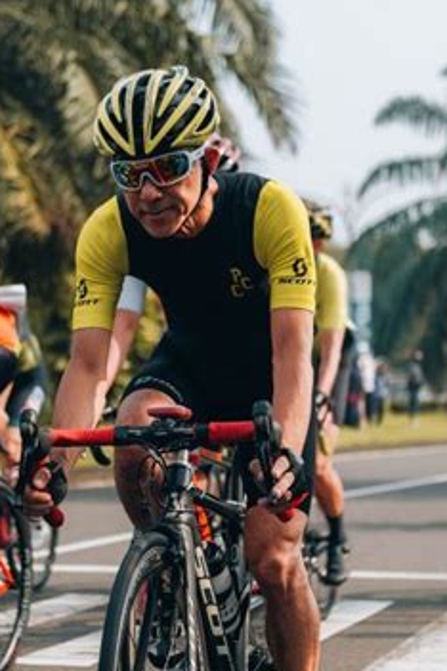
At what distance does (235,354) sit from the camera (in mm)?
4814

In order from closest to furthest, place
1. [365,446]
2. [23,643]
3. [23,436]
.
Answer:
[23,436] < [23,643] < [365,446]

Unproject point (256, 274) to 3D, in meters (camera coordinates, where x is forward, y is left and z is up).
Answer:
(4.62, -0.09, 0.17)

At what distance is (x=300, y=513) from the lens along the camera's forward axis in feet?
14.8

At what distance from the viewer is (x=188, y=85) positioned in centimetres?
433

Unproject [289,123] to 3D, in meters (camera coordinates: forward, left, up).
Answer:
(21.43, -0.86, 2.76)

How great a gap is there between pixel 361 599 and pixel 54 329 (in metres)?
12.5

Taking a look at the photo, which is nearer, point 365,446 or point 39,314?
point 39,314

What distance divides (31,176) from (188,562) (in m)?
15.8

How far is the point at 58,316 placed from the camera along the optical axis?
21141 mm

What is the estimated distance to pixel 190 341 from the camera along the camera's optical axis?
15.9ft

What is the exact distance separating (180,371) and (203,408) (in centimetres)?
13

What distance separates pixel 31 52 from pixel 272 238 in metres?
14.1

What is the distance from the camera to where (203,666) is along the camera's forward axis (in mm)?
4018

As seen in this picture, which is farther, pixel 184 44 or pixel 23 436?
pixel 184 44

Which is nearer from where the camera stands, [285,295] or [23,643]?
[285,295]

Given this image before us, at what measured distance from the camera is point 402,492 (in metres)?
18.2

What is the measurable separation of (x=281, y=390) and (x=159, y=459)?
390mm

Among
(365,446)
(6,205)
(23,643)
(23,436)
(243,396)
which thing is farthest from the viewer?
(365,446)

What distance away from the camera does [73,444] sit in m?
4.06

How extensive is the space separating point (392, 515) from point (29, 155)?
6.90 metres

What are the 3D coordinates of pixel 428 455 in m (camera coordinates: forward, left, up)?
(26.97, -3.40, -1.99)

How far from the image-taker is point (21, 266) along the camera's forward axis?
2048 cm
